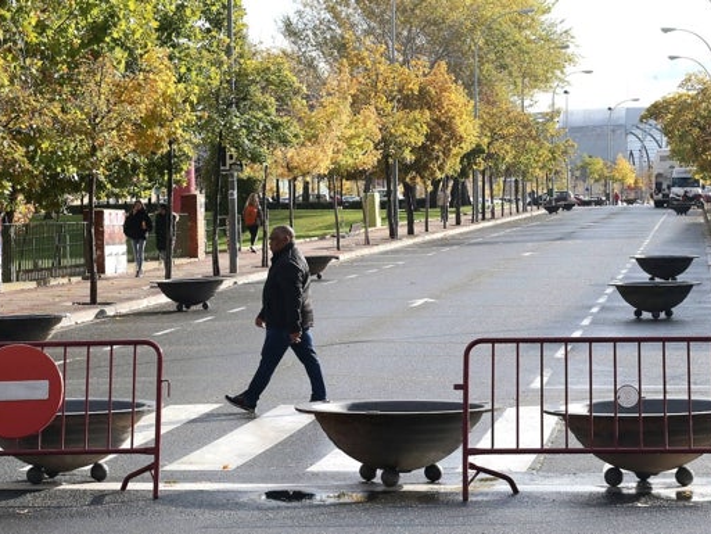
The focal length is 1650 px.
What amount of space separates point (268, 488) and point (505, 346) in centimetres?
1096

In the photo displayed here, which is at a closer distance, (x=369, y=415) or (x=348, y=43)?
(x=369, y=415)

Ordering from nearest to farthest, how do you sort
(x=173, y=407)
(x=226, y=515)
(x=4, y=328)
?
(x=226, y=515) < (x=173, y=407) < (x=4, y=328)

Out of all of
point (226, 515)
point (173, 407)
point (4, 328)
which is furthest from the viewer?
point (4, 328)

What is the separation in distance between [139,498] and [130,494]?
0.57ft

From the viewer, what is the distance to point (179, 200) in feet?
172

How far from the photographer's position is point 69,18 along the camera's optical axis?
90.9ft

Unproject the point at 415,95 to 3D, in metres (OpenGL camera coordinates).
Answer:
(2.46, 7.09, -67.90)

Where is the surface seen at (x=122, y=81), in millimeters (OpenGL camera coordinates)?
(-4398, 3508, -31034)

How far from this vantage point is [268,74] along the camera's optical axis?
1559 inches

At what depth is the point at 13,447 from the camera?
11070 mm

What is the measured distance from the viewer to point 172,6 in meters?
34.3

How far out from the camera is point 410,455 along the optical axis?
10747 millimetres

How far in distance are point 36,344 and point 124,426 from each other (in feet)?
2.73

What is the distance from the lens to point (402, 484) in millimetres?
11098

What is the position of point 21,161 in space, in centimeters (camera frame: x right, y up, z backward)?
(-527, 166, -2590)

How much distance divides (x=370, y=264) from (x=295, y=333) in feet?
102

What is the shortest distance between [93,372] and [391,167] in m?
51.9

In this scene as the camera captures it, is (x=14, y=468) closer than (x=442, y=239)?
Yes

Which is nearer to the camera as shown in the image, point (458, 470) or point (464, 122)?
point (458, 470)

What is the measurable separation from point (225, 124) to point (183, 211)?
11.7m

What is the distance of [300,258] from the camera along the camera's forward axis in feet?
50.2

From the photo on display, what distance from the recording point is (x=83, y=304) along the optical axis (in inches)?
1212
